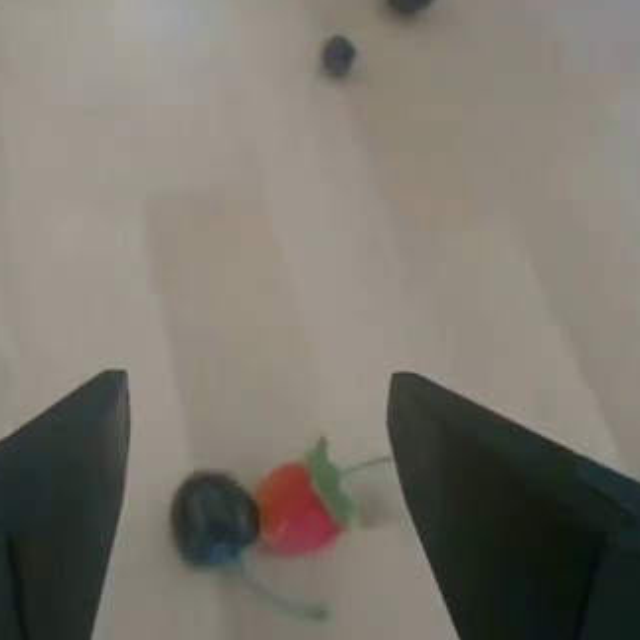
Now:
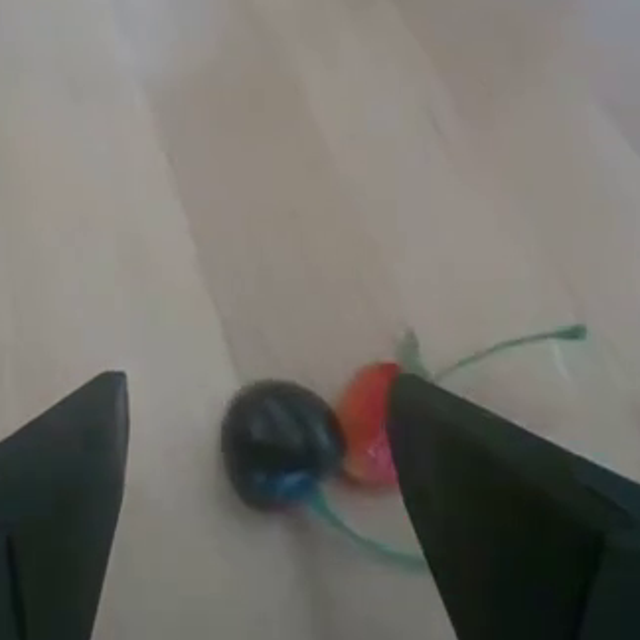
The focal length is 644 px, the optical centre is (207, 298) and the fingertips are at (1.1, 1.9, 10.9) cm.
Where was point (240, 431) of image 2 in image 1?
[184, 507]
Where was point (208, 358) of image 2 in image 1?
[171, 444]
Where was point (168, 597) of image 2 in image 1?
[125, 630]
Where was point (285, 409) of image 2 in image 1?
[217, 493]
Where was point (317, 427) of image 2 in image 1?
[239, 510]
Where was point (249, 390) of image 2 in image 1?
[194, 474]
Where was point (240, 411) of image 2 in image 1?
[185, 492]
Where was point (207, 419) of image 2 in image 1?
[163, 494]
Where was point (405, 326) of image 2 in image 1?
[320, 433]
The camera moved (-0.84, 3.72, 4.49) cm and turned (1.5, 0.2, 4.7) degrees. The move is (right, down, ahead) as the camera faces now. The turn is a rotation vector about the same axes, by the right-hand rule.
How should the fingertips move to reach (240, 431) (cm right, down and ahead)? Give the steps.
Same point in image 1: (184, 507)
Lens distortion: small
Corrected for the turn = (184, 507) rotated by (-1.5, -0.2, -4.7) degrees = (200, 527)
Parallax in y = 527 − 431 = 96 px
Pixels from centre = 527 − 298 = 229 px
Depth = (focal length × move down − pixels from centre × move ahead) / parallax = (644 × 3.72 − 229 × 4.49) / 96 = (2395.68 − 1028.21) / 96 = 1367.47 / 96 = 14.2 cm
Right of the camera = (x − centre x) × depth / focal length = (240 − 207) × 14.2 / 644 = 0.7 cm
Down from the camera = (y − centre y) × depth / focal length = (431 − 298) × 14.2 / 644 = 2.9 cm
Offset = (right, down, depth) − fingertips = (0.7, 2.9, 14.2) − (1.1, 1.9, 10.9) = (-0.4, 1.0, 3.3) cm
Between the fingers? no
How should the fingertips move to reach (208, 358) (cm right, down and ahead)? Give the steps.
Same point in image 1: (171, 444)
Lens distortion: small
Corrected for the turn = (171, 444) rotated by (-1.5, -0.2, -4.7) degrees = (181, 464)
Parallax in y = 464 − 358 = 106 px
Pixels from centre = 464 − 298 = 166 px
Depth = (focal length × move down − pixels from centre × move ahead) / parallax = (644 × 3.72 − 166 × 4.49) / 106 = (2395.68 − 745.34) / 106 = 1650.34 / 106 = 15.6 cm
Right of the camera = (x − centre x) × depth / focal length = (208 − 207) × 15.6 / 644 = 0.0 cm
Down from the camera = (y − centre y) × depth / focal length = (358 − 298) × 15.6 / 644 = 1.5 cm
Offset = (right, down, depth) − fingertips = (0.0, 1.5, 15.6) − (1.1, 1.9, 10.9) = (-1.1, -0.4, 4.7) cm
Between the fingers? no
